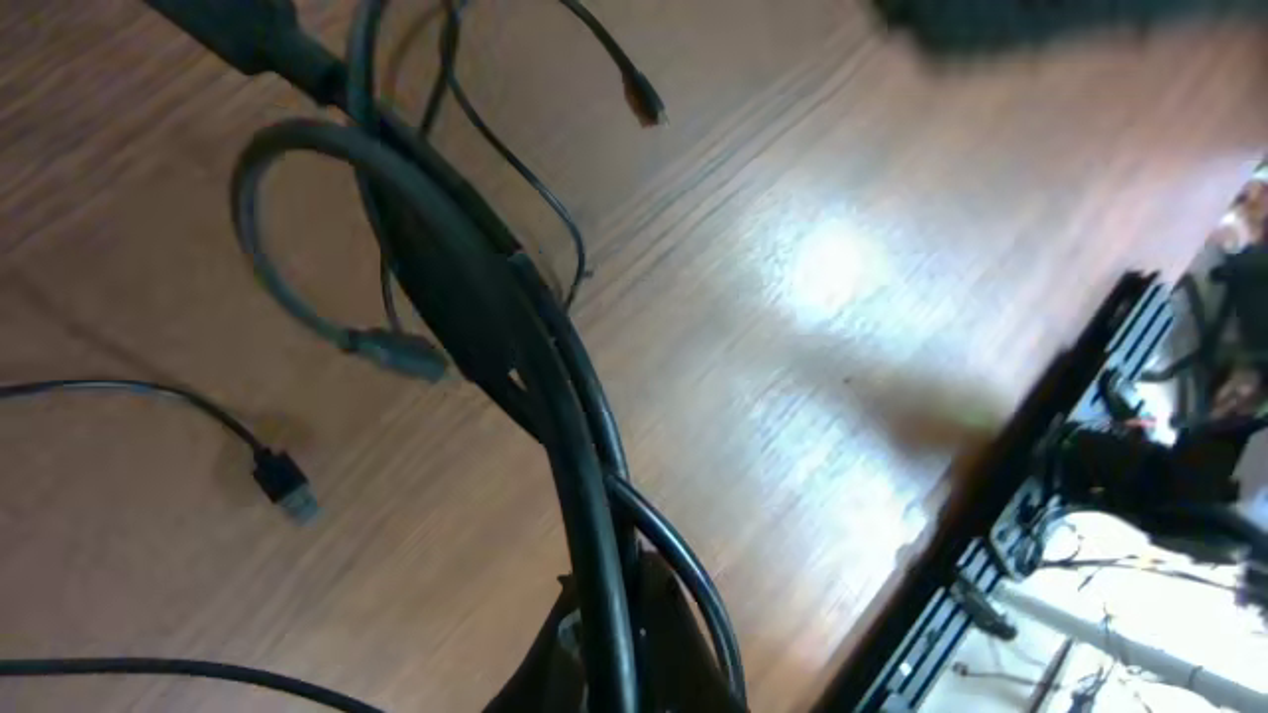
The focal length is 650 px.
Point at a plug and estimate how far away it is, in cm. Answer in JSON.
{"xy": [280, 476], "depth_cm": 26.5}
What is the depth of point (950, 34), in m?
0.112
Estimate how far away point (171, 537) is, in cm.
25.6
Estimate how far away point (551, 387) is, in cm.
8.0
